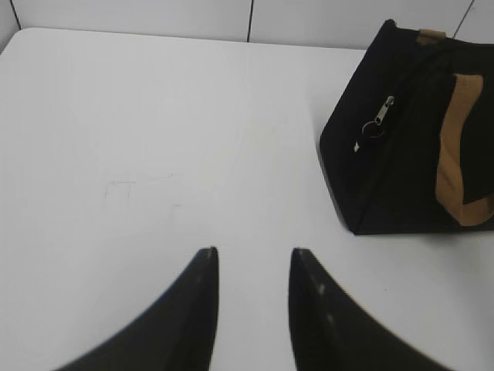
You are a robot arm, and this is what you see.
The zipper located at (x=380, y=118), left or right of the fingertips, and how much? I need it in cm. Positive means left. -12.1
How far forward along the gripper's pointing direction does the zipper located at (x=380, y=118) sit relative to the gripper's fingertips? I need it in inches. 10.0
